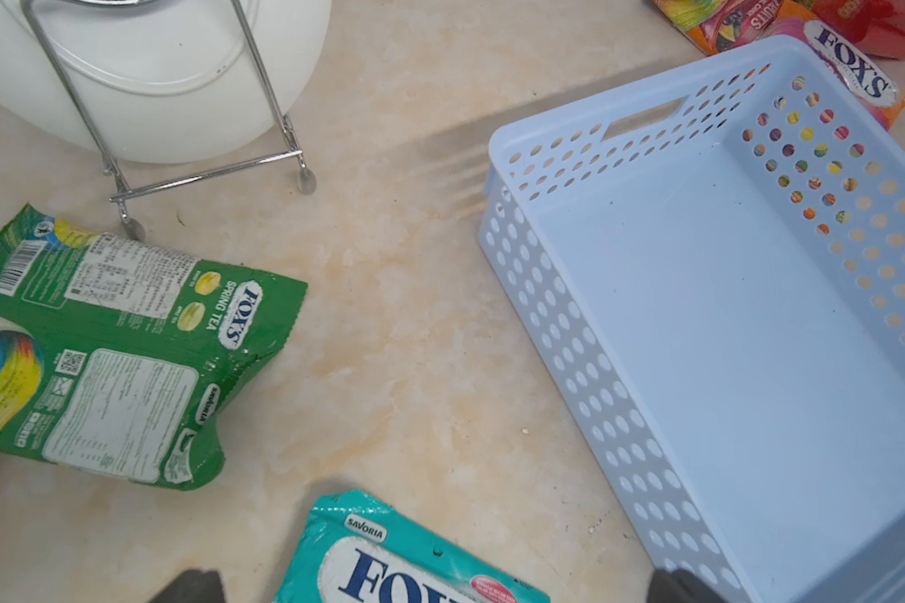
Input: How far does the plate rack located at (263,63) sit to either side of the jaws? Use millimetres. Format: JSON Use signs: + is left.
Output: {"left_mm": 84}
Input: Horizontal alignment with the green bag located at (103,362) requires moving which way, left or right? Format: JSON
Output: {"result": "left"}
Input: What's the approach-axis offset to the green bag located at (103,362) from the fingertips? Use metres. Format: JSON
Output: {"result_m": 0.150}
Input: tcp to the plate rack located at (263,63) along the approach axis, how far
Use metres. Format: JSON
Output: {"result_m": 0.217}
